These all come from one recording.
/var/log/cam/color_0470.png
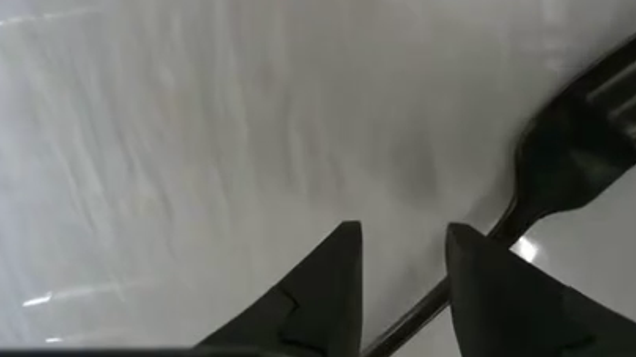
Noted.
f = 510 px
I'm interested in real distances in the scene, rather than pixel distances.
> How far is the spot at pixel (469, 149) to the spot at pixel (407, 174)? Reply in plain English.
I'd say 1.5 cm.
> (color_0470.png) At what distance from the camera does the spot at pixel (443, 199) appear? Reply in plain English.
Close to 11.4 cm.
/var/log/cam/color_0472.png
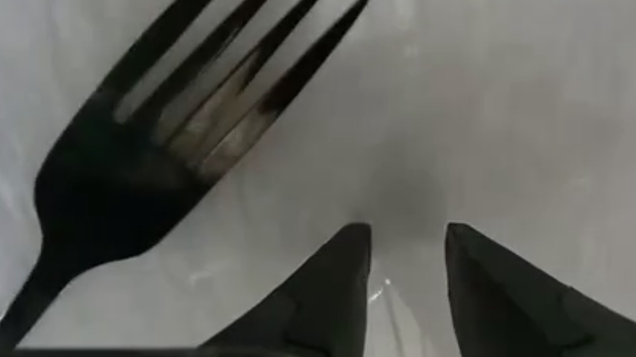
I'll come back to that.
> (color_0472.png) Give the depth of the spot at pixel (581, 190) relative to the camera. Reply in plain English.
That's 10.7 cm.
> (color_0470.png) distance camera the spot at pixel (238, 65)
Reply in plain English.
About 10.5 cm from the camera.
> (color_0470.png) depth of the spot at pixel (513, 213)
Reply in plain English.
The camera is 11.4 cm from the spot at pixel (513, 213).
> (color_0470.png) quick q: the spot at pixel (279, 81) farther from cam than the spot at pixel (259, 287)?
Nope
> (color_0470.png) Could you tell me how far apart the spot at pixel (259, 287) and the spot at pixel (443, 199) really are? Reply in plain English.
roughly 4.9 cm
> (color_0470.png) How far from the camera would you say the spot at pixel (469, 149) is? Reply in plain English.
Close to 10.9 cm.
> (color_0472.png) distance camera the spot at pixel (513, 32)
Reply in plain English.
Its depth is about 8.9 cm.
